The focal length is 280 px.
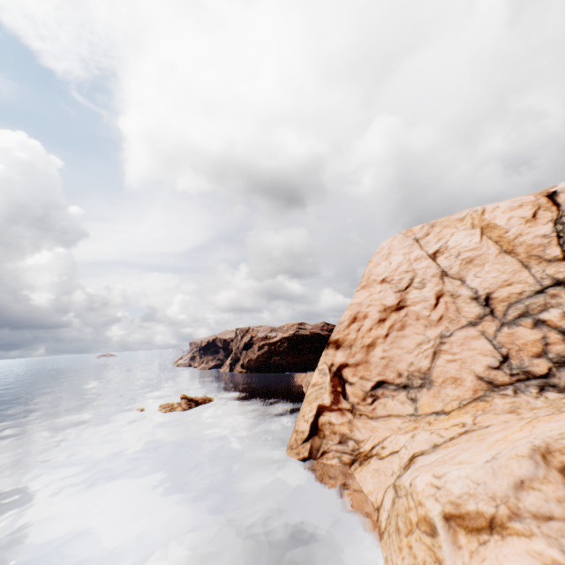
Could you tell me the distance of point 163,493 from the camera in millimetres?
22875

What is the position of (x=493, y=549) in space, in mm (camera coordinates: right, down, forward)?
(7601, 9601, 10156)

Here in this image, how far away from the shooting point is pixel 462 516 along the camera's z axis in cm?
1183

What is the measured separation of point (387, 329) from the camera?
3700 centimetres

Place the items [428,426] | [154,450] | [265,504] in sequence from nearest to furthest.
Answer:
[265,504], [428,426], [154,450]

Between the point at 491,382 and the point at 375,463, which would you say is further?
the point at 491,382

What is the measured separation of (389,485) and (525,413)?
12.8 metres

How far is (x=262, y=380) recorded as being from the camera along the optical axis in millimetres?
76312

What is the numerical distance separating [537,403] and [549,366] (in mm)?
3626

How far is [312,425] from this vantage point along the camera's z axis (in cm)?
2931

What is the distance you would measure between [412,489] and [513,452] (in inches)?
210

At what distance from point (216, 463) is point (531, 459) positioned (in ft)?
83.7

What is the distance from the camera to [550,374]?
24.1m

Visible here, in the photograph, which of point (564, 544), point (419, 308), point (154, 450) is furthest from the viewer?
point (419, 308)

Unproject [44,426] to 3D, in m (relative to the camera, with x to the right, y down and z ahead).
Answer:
(-36.74, 22.29, 43.62)

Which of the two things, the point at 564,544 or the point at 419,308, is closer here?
the point at 564,544

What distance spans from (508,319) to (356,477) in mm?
21289

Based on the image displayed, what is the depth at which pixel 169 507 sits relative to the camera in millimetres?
20844

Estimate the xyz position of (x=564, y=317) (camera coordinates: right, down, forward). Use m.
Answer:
(24.91, 3.08, 24.95)

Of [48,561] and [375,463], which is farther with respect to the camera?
[375,463]

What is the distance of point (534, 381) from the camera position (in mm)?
24625

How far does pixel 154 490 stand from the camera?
23.4 metres

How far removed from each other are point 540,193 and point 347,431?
106 ft
